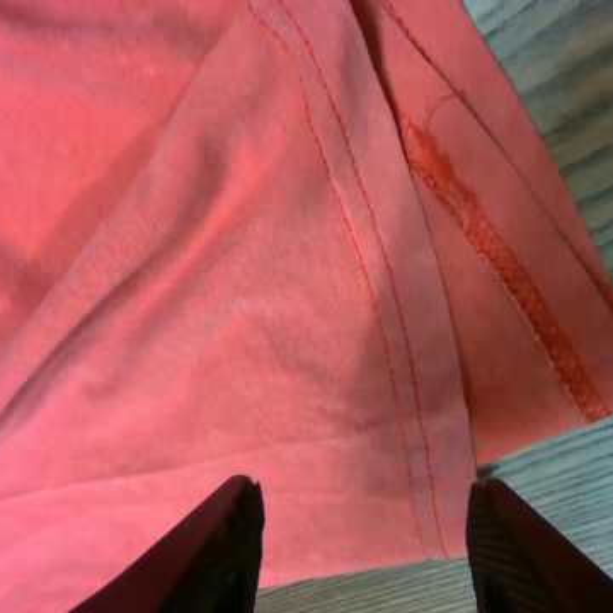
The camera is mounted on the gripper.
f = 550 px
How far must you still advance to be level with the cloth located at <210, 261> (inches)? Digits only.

3.0

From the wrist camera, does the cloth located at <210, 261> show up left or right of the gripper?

left

